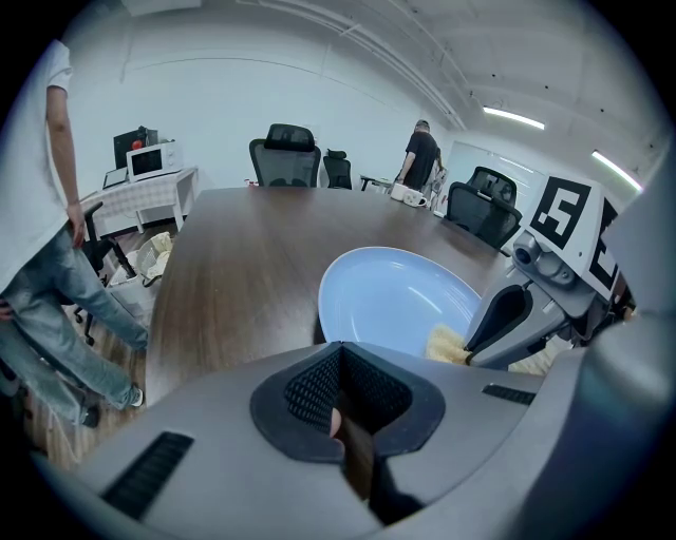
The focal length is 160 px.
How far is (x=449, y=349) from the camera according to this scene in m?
0.135

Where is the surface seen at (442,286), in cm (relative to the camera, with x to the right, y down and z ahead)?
(17.6, 3.5, 25.0)

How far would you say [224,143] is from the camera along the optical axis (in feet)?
5.537

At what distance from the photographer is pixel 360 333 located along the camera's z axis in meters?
0.165

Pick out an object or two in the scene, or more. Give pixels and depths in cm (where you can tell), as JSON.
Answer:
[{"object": "sponge", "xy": [448, 343]}, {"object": "plate", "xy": [391, 296], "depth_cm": 21.6}]

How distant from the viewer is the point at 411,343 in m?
0.167

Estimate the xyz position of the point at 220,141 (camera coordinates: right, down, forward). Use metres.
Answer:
(-1.746, -1.811, 1.635)

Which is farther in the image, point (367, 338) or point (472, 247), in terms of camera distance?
point (472, 247)

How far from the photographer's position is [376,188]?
10.441 ft

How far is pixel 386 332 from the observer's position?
0.172m

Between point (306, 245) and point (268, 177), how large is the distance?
1.065 metres

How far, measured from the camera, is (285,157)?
1038mm

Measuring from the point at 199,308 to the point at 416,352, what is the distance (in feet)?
0.818

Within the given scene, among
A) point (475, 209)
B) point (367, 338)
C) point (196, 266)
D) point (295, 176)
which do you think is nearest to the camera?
point (367, 338)

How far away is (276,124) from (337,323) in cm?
132.8

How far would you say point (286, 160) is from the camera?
105.3cm

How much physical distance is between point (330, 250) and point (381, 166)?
395.2cm
